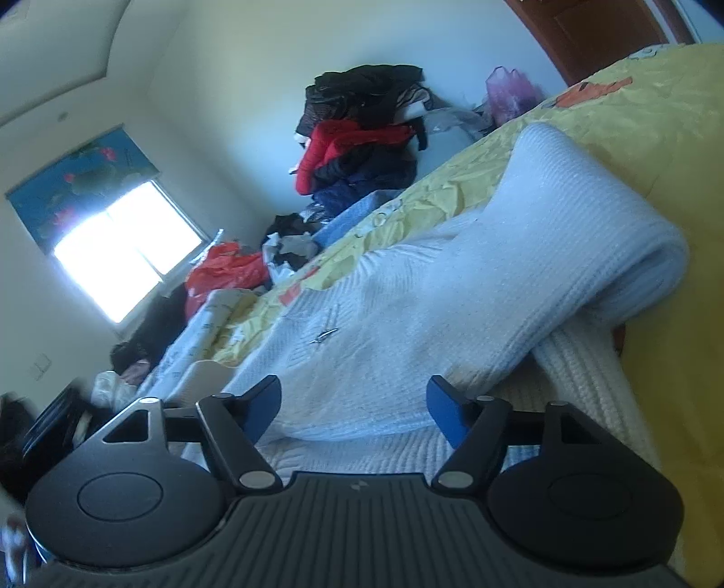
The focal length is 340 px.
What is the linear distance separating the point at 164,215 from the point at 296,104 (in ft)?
4.374

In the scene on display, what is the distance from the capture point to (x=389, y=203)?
590mm

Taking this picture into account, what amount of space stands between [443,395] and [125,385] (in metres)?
0.974

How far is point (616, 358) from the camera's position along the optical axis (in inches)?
3.76

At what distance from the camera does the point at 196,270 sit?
41.85 inches

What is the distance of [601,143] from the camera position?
20.8cm

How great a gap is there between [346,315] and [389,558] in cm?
29.7

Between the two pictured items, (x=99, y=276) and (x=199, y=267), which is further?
(x=99, y=276)

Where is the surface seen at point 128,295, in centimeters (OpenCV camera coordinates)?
(-159.3, -5.5, 194.2)

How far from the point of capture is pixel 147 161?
224.6 cm

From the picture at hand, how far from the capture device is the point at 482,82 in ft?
5.215

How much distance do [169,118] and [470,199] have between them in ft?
10.740

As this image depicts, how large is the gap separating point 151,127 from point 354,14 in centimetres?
203.9

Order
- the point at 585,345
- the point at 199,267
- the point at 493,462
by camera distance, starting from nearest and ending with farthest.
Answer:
the point at 493,462
the point at 585,345
the point at 199,267

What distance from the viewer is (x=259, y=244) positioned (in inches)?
109.47

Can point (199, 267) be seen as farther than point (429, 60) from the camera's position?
No

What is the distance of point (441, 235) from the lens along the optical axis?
0.954 feet

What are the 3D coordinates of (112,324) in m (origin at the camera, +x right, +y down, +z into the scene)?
(-1.626, 0.139, 1.789)

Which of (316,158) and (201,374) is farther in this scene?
(316,158)

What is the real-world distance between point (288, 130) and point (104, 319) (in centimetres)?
188.4

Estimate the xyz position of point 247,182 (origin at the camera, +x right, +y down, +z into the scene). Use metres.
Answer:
(-0.960, -1.055, 2.686)

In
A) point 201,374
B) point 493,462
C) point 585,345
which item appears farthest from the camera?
point 201,374

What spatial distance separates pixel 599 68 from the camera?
1.176 meters
